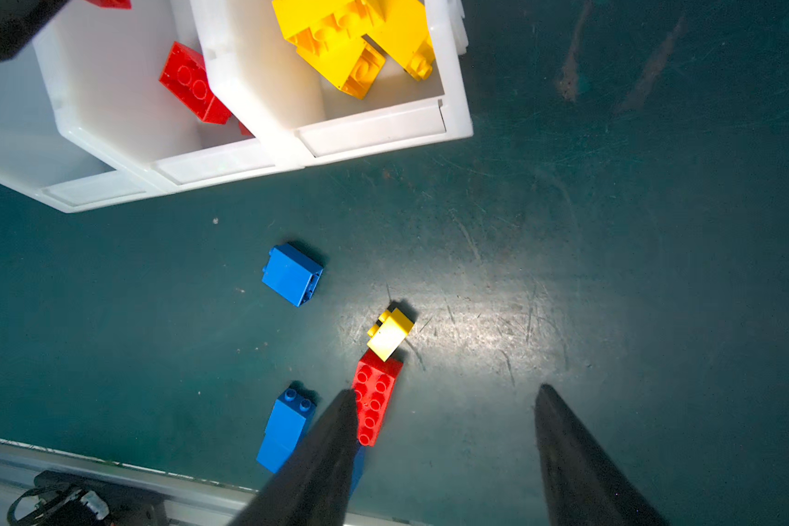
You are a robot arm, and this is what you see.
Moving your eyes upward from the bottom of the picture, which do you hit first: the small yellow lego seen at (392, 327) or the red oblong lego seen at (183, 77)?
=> The small yellow lego.
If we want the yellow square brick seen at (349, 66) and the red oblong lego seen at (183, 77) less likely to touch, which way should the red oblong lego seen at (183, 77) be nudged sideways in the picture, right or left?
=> Left.
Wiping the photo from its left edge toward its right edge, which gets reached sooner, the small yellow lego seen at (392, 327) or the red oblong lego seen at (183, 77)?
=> The red oblong lego.
